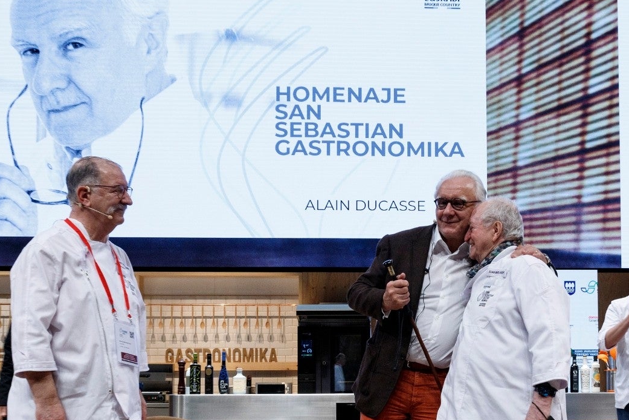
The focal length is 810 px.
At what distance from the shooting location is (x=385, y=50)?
6485 mm

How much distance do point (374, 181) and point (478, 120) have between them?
0.99m

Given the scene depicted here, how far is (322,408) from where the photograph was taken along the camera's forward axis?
17.2 feet

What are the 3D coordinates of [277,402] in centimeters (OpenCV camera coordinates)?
(-24, 125, 522)

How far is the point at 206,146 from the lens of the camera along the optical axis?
6356 mm

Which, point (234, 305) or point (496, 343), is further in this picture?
point (234, 305)

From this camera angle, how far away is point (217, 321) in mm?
7945

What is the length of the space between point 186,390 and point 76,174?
3.42 m

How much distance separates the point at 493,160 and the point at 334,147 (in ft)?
4.29

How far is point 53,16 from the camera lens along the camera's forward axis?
639cm

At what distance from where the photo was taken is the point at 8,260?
6204 millimetres

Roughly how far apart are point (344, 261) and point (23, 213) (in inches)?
97.6

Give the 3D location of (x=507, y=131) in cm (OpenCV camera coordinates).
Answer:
(158, -64, 656)

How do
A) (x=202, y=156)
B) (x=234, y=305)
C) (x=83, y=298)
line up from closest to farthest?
1. (x=83, y=298)
2. (x=202, y=156)
3. (x=234, y=305)

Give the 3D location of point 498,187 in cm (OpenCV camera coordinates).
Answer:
(150, -19, 653)

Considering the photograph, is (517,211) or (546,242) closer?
(517,211)

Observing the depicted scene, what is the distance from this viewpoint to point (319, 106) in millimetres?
6456

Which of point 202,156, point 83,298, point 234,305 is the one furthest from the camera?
point 234,305

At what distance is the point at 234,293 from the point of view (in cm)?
802

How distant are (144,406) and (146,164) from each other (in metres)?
3.78

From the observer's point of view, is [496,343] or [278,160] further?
[278,160]

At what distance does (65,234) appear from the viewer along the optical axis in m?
2.48

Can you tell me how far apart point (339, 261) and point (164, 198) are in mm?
1447
